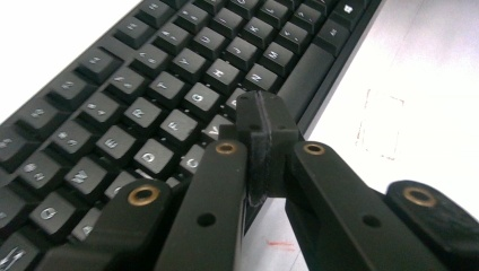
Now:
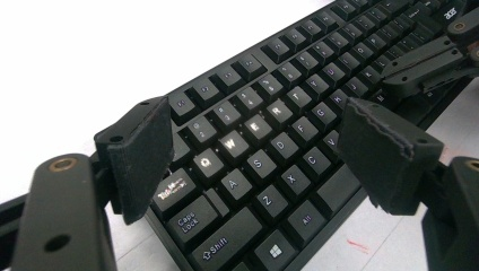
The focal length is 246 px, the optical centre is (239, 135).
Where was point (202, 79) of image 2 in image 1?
[36, 102]
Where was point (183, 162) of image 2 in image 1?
[21, 221]
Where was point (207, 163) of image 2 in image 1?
[51, 214]
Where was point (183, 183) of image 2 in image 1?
[20, 254]
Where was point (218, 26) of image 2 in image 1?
[69, 20]
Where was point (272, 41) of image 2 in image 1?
[125, 22]
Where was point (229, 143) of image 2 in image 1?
[80, 177]
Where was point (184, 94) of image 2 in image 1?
[11, 129]
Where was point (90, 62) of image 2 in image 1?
out of view
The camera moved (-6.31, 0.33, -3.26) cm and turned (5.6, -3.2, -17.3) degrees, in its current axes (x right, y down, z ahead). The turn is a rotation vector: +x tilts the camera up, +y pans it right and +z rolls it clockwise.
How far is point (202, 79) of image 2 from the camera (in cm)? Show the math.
In image 1: (36, 102)
Lens distortion: small
Corrected for the turn = (36, 102) rotated by (-5.6, 3.2, 17.3) degrees = (76, 74)
Parallax in x = 76 - 202 = -126 px
Pixels from centre = 76 - 239 = -163 px
Depth = (focal length * move right - pixels from centre * move ahead) / parallax = (246 * (-6.31) - (-163) * (-3.26)) / (-126) = (-1552.26 - 531.38) / (-126) = -2083.64 / (-126) = 16.5 cm
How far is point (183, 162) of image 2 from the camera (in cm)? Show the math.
In image 1: (21, 221)
Lens distortion: small
Corrected for the turn = (21, 221) rotated by (-5.6, 3.2, 17.3) degrees = (21, 177)
Parallax in x = 21 - 183 = -162 px
Pixels from centre = 21 - 239 = -218 px
Depth = (focal length * move right - pixels from centre * move ahead) / parallax = (246 * (-6.31) - (-218) * (-3.26)) / (-162) = (-1552.26 - 710.68) / (-162) = -2262.94 / (-162) = 14.0 cm
